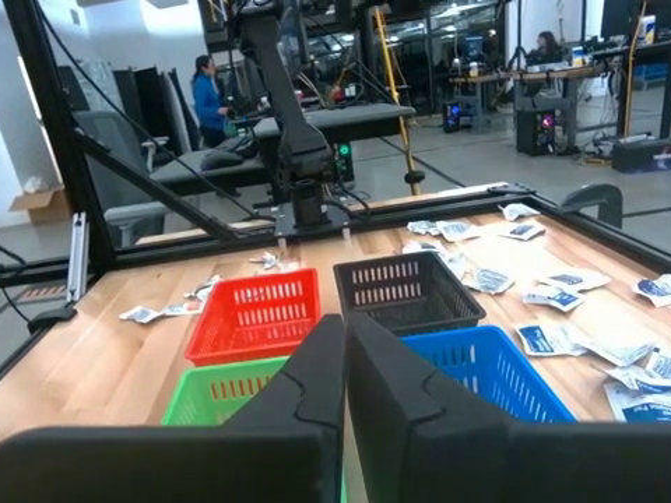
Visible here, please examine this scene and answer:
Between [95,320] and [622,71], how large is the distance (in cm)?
373.7

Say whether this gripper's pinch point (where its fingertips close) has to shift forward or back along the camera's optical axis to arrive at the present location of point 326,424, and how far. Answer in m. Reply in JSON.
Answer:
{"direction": "back", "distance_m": 0.053}

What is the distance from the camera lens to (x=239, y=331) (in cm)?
49.1

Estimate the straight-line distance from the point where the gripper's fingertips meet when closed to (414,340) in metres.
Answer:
0.242

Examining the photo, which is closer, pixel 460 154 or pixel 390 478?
pixel 390 478

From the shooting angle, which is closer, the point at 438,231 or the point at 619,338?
the point at 619,338

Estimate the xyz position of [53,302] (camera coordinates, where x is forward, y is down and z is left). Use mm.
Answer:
(665, 78, 432)

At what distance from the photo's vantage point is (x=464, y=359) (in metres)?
0.344

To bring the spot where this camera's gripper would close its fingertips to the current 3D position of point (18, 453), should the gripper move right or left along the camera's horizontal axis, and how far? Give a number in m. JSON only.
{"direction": "left", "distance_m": 0.027}

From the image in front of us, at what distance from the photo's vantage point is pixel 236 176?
1.264 meters

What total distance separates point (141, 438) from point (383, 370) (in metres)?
0.048

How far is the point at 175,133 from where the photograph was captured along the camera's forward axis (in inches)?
111.67

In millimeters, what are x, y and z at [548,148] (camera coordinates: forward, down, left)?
(3609, -797, -1646)

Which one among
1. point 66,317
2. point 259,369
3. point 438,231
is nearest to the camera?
point 259,369

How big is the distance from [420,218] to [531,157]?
10.571 ft

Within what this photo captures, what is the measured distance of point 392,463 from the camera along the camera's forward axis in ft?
0.228

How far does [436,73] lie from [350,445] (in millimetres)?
4207

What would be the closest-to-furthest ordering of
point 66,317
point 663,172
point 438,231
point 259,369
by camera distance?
point 259,369 < point 66,317 < point 438,231 < point 663,172

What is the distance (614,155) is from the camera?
3.165m

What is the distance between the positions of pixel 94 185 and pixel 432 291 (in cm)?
55.9

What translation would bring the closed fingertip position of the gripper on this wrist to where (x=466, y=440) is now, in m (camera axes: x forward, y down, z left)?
(-0.060, 0.002, -0.011)

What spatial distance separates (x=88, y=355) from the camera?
0.495 m

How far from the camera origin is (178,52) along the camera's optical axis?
11.617 feet

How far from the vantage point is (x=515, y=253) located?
60.7 cm

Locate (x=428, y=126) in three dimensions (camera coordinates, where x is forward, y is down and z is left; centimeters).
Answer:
(463.9, -126.3, -93.0)

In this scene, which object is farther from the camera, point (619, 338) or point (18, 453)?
point (619, 338)

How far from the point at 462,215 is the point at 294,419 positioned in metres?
0.761
